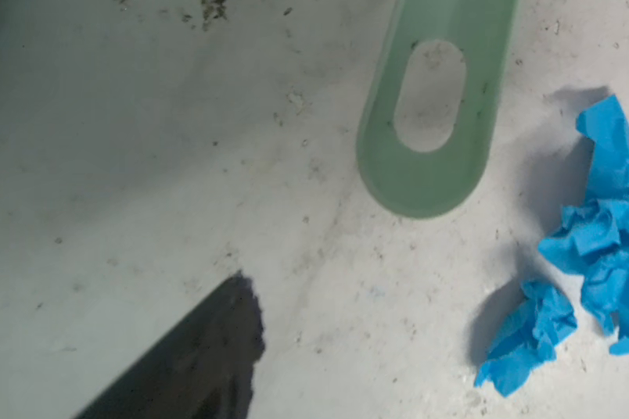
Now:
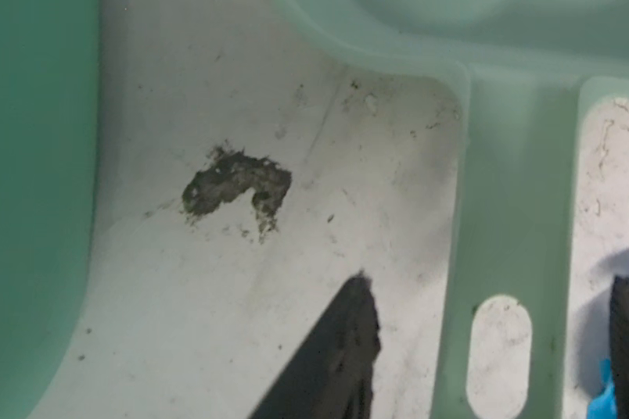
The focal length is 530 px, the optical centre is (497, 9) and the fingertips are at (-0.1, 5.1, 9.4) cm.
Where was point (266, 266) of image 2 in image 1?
[208, 55]
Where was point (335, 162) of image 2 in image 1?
out of view
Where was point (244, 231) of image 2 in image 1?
[185, 16]
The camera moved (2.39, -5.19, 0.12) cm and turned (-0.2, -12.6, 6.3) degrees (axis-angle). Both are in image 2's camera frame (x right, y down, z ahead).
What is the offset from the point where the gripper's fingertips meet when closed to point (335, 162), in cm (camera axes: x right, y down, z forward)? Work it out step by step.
In image 1: out of view, so can't triangulate
Depth: about 15.3 cm
Right of the camera: about -4.7 cm
Down from the camera: about 4.1 cm
From the fingertips = (right, down, depth) - fingertips = (-4.7, 4.1, 15.3) - (-0.1, 5.1, 9.4) = (-4.6, -1.0, 5.9) cm
Would closing now pinch that exact spot? no
